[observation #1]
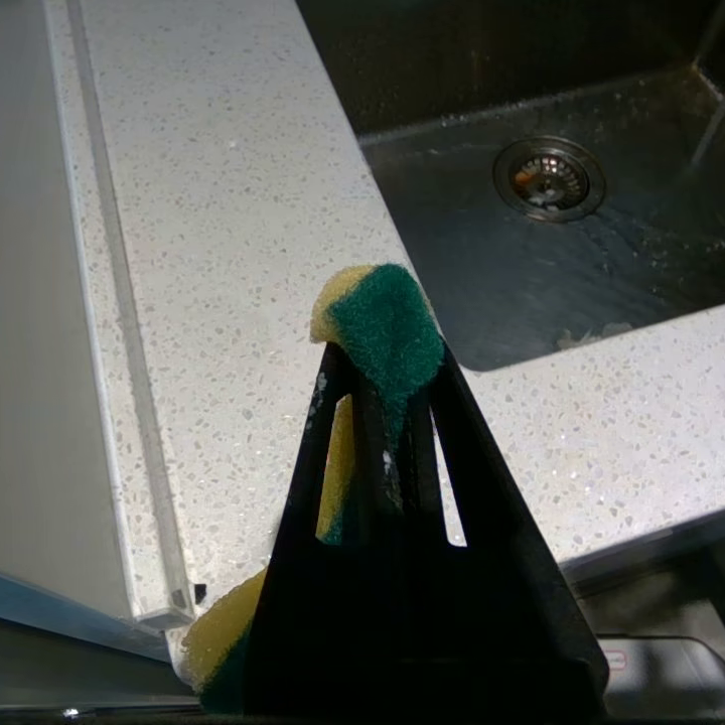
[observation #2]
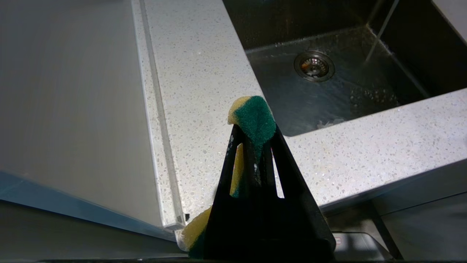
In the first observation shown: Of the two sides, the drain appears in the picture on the right.
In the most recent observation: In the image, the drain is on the right.
